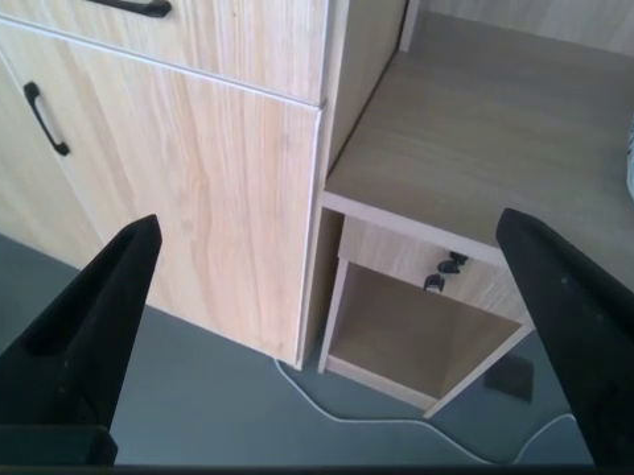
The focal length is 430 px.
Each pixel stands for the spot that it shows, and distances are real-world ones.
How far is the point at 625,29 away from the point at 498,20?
0.179 meters

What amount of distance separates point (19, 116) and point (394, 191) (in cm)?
58.3

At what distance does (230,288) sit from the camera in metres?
0.819

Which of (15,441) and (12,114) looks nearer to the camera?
(15,441)

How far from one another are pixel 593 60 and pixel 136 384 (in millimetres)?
1169

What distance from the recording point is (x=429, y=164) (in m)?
0.556

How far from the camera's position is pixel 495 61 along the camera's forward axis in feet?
2.277

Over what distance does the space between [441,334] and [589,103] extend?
578 mm

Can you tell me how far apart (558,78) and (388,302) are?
1.934 feet

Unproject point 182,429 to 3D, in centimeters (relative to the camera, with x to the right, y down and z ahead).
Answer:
(-32.7, 47.0, 102.6)

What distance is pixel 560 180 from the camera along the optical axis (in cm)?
55.5

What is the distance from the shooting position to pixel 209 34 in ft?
1.355

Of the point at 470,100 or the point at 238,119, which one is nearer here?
the point at 238,119

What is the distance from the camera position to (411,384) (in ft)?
3.166

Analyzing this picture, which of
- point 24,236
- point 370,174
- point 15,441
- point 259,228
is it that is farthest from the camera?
point 24,236

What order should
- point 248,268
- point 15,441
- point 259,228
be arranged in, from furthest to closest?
point 248,268
point 259,228
point 15,441

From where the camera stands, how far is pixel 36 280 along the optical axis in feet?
4.392

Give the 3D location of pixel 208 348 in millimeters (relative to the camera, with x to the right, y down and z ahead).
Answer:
(-292, 301, 1138)

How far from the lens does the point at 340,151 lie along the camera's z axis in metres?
0.558

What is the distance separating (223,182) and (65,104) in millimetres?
244

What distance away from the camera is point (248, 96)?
0.451 metres

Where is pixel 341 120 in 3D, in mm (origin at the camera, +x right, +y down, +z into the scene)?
(27, -132, 500)

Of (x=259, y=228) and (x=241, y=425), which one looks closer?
(x=259, y=228)
